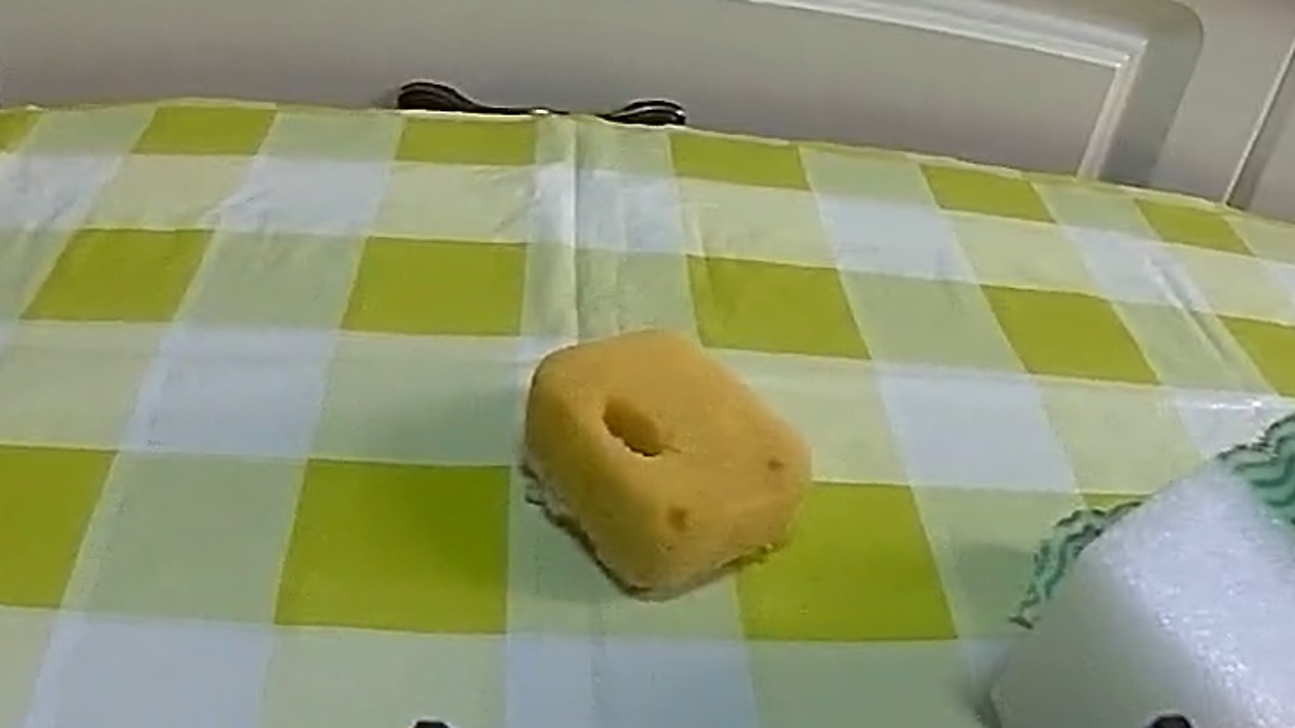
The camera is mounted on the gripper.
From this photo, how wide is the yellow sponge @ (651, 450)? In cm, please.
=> 7.3
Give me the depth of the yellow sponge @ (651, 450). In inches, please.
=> 10.8
